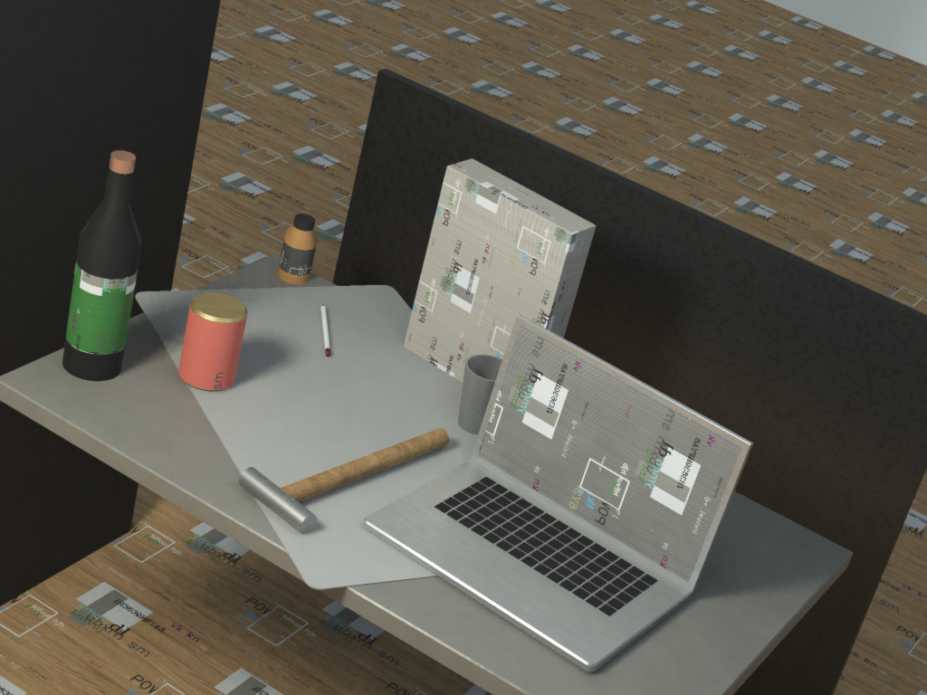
The distance between the camera and the bottle @ column 104, row 280 comes out to 231 centimeters.
Comparing point column 657, row 45 and point column 392, row 646, the more distant object is point column 657, row 45.
Point column 71, row 61 lies at roughly 249 centimeters from the camera.
Looking through the camera, point column 426, row 332 is about 260 centimeters away.
The distance between the lens and the laptop @ column 574, row 501 is 232 centimeters.
Along the viewing axis, point column 408, row 289 lies beyond point column 533, row 471 by 60 centimeters.
In this image, the depth of the hammer @ column 333, row 478 is roughly 227 centimeters.
